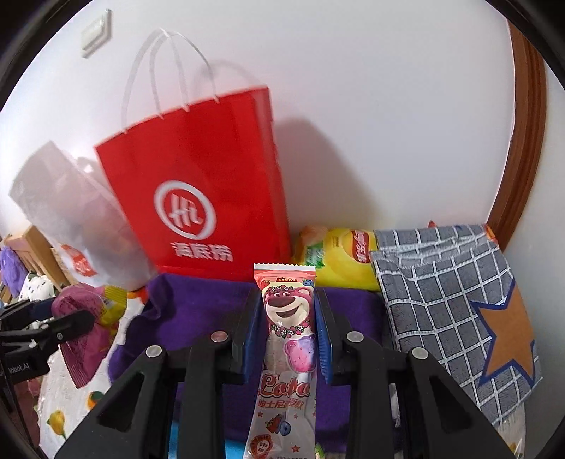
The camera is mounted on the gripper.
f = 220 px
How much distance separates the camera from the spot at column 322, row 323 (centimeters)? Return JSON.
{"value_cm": 8.5}
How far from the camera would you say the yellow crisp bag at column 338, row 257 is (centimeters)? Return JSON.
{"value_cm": 31.0}
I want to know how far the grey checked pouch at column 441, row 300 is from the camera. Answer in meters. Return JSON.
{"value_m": 0.245}
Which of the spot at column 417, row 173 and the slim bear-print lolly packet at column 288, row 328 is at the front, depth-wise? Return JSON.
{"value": "slim bear-print lolly packet at column 288, row 328"}
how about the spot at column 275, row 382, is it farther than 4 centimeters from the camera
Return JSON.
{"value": true}
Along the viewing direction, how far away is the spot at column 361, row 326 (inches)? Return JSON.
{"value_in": 9.5}
